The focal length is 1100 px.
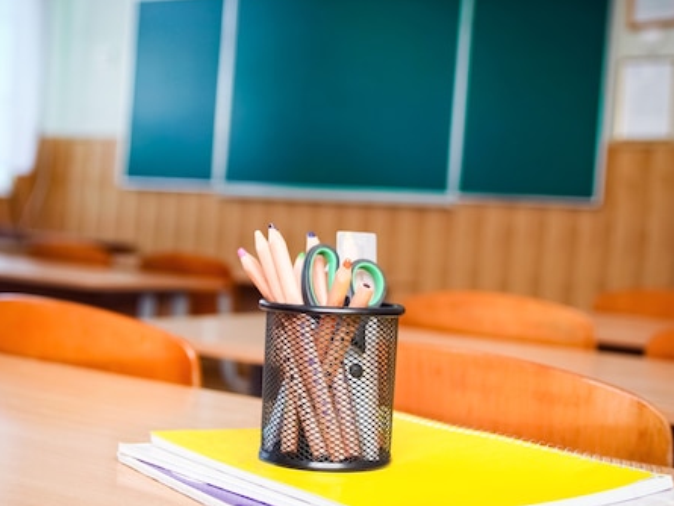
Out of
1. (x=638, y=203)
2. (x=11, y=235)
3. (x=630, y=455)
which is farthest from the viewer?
(x=11, y=235)

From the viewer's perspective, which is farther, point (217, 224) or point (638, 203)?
point (217, 224)

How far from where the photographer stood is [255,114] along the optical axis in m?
6.27

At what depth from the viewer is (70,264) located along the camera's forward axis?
4.38 m

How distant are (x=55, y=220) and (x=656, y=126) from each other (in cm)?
402

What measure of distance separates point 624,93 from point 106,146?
133 inches

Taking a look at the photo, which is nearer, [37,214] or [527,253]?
[527,253]

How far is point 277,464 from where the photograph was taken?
0.86 meters

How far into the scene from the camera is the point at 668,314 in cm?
340

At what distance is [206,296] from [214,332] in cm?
229

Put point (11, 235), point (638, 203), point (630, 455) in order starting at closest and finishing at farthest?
point (630, 455) → point (638, 203) → point (11, 235)

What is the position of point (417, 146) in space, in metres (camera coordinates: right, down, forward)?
(0.42, -0.55, 5.68)

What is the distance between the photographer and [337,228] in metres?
6.07

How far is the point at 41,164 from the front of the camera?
288 inches

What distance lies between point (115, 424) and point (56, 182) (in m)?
6.46

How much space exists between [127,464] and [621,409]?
1.68 feet

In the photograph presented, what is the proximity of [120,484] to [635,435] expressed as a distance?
54 cm

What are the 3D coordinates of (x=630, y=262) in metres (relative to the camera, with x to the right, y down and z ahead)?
(1.39, 0.05, 5.23)

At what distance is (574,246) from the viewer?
534cm

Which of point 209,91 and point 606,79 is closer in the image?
point 606,79

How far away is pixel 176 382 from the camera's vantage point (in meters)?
1.39

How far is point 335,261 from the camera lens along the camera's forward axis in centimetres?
93

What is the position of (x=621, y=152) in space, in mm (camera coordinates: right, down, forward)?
(1335, -473, 5184)
